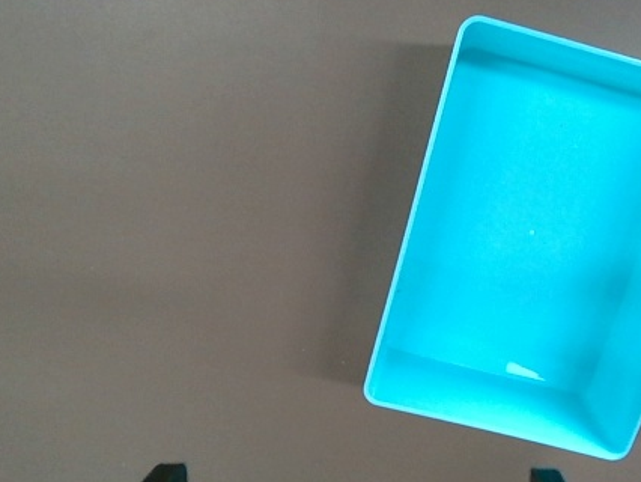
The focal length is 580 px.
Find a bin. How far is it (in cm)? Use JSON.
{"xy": [566, 267], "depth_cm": 56.5}
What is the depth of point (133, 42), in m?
0.512
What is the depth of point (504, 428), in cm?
48.9
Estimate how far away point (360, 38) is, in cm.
51.0
